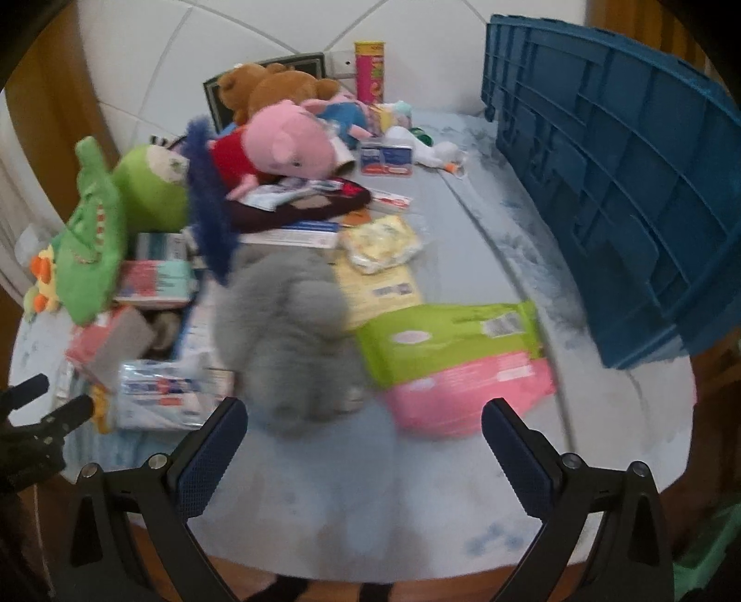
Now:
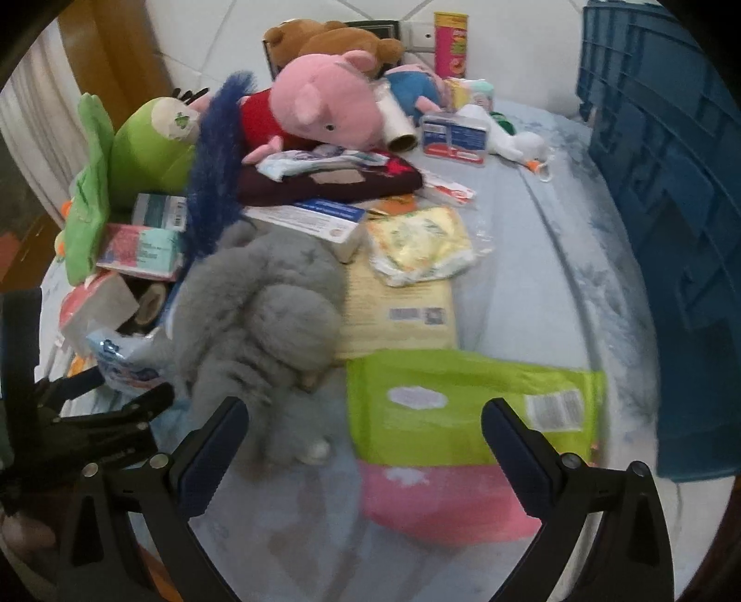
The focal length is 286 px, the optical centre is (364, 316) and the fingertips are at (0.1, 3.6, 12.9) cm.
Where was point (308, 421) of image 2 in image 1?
[342, 372]
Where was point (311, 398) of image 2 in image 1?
[337, 359]
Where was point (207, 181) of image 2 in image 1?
[208, 217]
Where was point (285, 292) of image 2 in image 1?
[309, 284]
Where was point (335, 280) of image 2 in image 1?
[332, 276]
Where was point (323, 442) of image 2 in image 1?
[354, 386]
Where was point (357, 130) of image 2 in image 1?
[319, 164]
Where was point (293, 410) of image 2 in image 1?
[329, 368]
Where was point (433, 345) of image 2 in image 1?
[409, 305]
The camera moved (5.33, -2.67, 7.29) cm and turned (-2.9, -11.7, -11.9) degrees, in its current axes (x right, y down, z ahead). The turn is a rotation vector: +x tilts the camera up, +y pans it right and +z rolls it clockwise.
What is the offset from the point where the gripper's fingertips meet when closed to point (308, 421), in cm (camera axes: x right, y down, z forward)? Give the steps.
Same point in image 1: (342, 372)
Lens distortion: small
With the camera's turn undone = (342, 372) rotated by (2.9, 11.7, 11.9) degrees = (391, 358)
Parallax in x = 391 − 308 = 83 px
Pixels from centre = 391 − 364 = 27 px
Depth = (focal length × move right − pixels from centre × move ahead) ÷ parallax = (286 × 5.33 − 27 × 7.29) ÷ 83 = (1524.38 − 196.83) ÷ 83 = 1327.55 ÷ 83 = 16.0 cm
Right of the camera ≈ -3.3 cm
Down from the camera ≈ 6.2 cm
From the fingertips = (right, down, depth) − fingertips = (-3.3, 6.2, 16.0) − (0.1, 3.6, 12.9) = (-3.4, 2.6, 3.1) cm
Between the fingers? no
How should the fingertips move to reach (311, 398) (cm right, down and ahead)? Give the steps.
Same point in image 1: (337, 359)
Lens distortion: small
With the camera's turn undone = (337, 359) rotated by (2.9, 11.7, 11.9) degrees = (388, 344)
Parallax in x = 388 − 311 = 77 px
Pixels from centre = 388 − 364 = 24 px
Depth = (focal length × move right − pixels from centre × move ahead) ÷ parallax = (286 × 5.33 − 24 × 7.29) ÷ 77 = (1524.38 − 174.96) ÷ 77 = 1349.42 ÷ 77 = 17.5 cm
Right of the camera = (x − centre x) × depth ÷ focal length = (311 − 364) × 17.5 ÷ 286 = -3.2 cm
Down from the camera = (y − centre y) × depth ÷ focal length = (398 − 316) × 17.5 ÷ 286 = 5.0 cm
From the fingertips = (right, down, depth) − fingertips = (-3.2, 5.0, 17.5) − (0.1, 3.6, 12.9) = (-3.3, 1.4, 4.6) cm
Between the fingers? no
